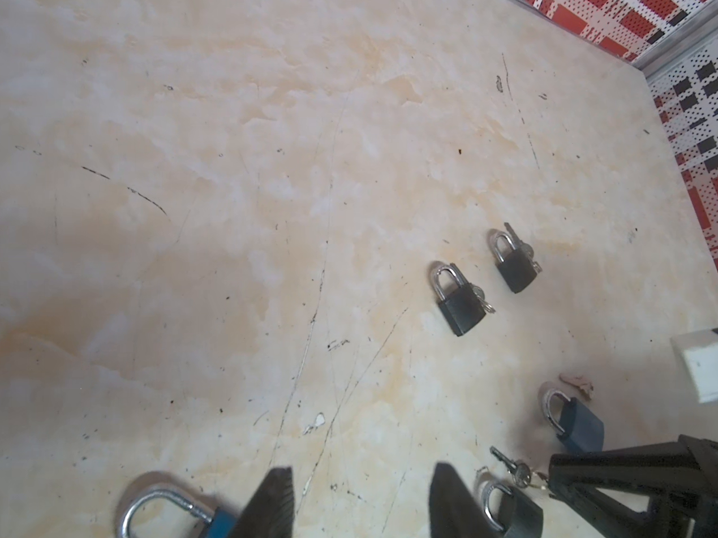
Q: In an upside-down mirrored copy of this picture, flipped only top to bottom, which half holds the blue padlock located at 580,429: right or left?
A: right
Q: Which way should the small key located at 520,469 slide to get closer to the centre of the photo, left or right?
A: left
